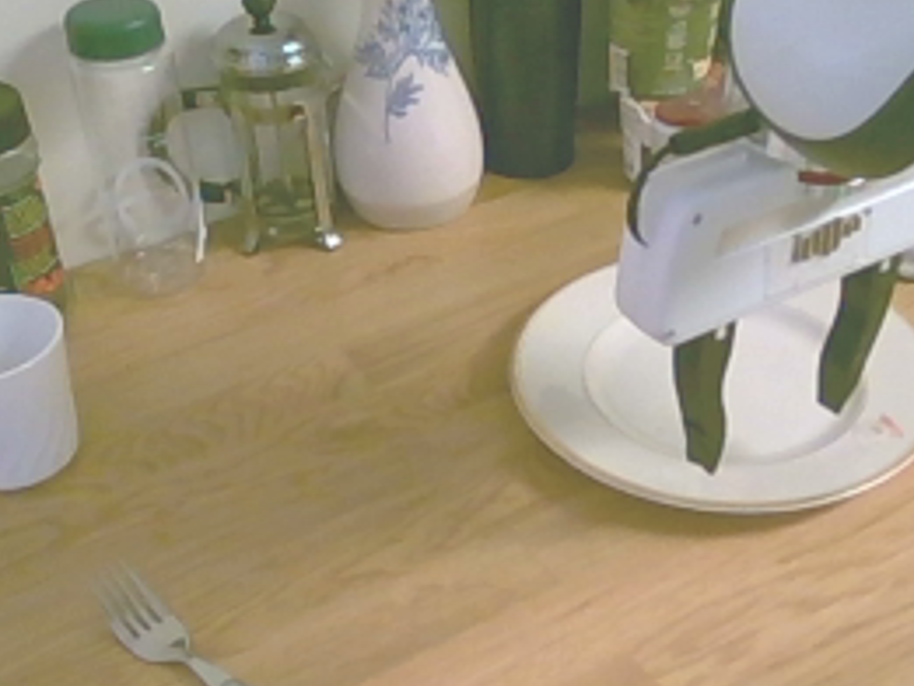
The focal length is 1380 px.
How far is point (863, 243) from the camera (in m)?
0.662
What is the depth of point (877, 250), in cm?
67.2
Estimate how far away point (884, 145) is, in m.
0.451
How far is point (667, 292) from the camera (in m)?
0.602
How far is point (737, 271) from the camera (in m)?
0.621
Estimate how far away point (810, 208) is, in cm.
63.2
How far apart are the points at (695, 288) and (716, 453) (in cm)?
11.7
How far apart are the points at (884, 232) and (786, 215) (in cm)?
7.1
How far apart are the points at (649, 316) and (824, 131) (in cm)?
16.9
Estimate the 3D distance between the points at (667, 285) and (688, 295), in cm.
1.5
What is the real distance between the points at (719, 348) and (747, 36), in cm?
21.6
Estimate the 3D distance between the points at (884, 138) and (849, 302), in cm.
26.7
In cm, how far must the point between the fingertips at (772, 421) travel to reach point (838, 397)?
4.1
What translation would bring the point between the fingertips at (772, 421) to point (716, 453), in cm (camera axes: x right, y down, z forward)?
-3.4, 1.5, -3.4
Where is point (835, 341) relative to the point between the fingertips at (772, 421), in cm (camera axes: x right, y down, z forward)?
3.3, -4.3, -0.3
